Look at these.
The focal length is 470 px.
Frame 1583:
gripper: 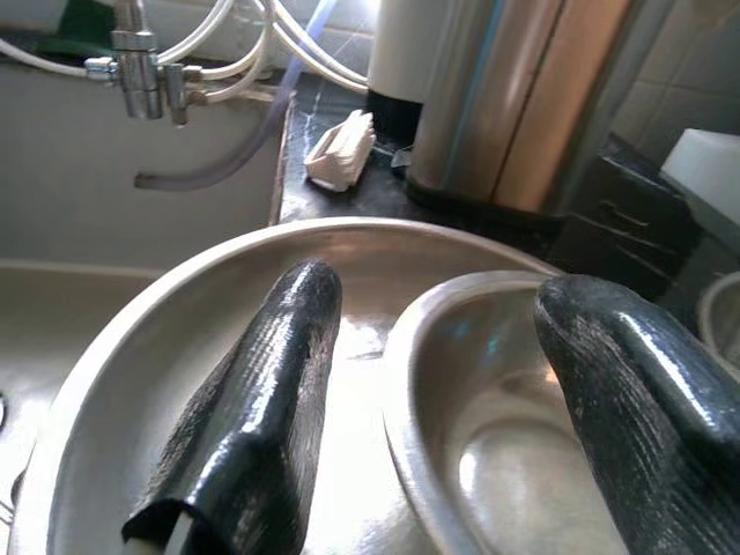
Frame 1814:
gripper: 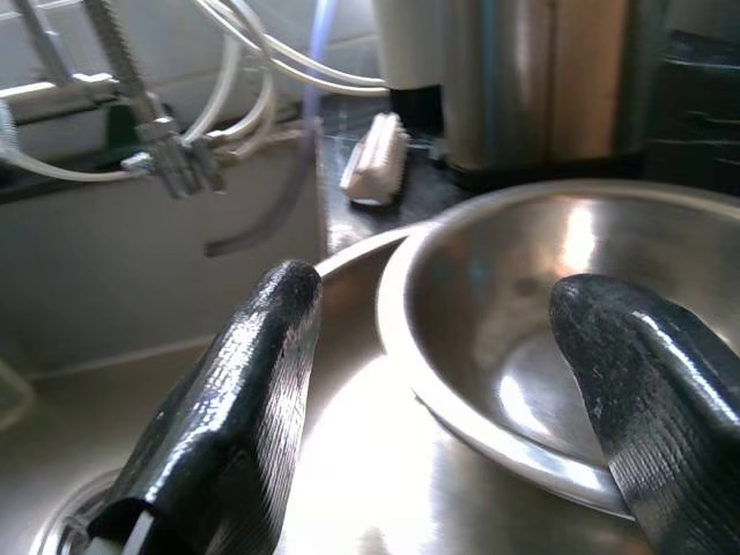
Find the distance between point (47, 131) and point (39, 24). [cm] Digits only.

9.8

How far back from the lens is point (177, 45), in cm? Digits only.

42.9

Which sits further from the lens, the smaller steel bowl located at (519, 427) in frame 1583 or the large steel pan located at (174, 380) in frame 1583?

smaller steel bowl

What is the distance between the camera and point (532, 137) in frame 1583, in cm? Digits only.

26.9

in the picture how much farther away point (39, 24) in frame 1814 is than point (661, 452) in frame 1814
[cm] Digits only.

31.2

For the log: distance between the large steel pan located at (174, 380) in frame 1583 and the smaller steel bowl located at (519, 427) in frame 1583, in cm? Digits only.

11.6

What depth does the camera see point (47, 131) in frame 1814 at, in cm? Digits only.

43.6

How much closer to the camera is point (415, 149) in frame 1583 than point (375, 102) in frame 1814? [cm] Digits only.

12.7

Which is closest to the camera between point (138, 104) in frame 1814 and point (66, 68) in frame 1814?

point (138, 104) in frame 1814

